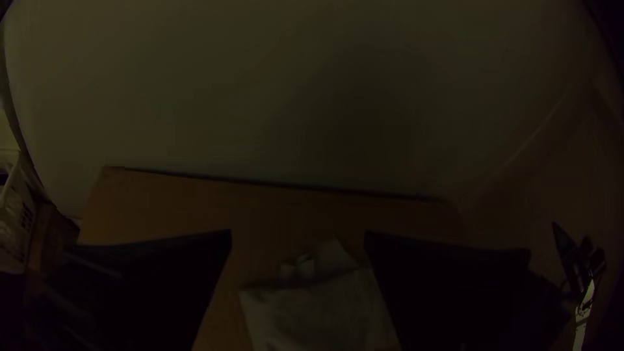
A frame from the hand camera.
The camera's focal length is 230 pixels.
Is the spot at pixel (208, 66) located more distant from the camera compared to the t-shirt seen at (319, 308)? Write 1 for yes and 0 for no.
0

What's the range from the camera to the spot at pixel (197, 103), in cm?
35.2 cm.

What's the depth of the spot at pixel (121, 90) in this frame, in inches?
11.1 in.

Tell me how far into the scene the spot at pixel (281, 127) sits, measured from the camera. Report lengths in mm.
439 mm.

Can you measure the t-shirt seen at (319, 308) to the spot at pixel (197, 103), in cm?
44.2 cm.

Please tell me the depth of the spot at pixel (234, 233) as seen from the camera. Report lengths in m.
0.438 m.

